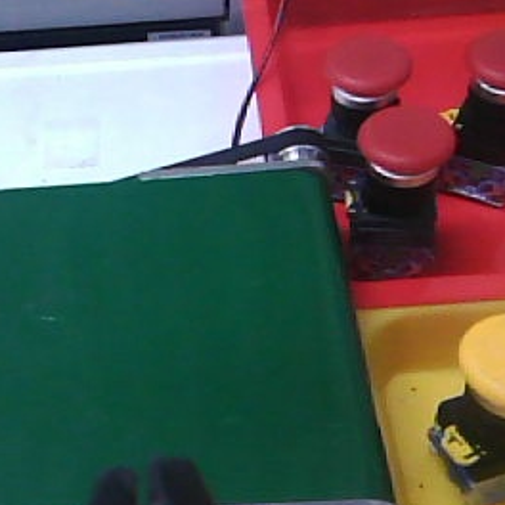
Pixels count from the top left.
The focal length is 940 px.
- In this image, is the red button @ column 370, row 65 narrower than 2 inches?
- Yes.
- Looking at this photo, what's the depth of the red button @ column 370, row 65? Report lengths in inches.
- About 16.2 inches.
